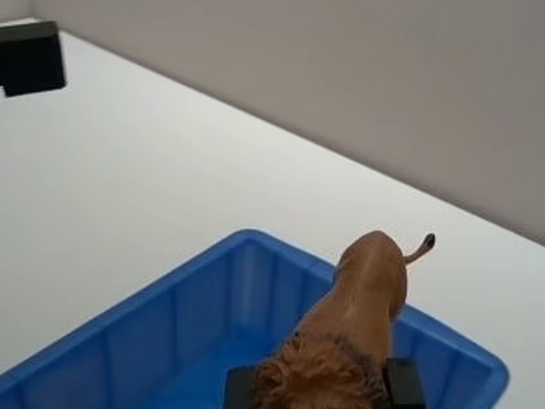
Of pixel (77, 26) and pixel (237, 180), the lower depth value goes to pixel (237, 180).
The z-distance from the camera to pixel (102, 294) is 17 in.
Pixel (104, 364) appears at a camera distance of 13 in.
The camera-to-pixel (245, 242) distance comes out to 15 in.
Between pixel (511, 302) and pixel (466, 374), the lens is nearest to pixel (466, 374).
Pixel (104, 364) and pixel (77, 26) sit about 25 in from each other.
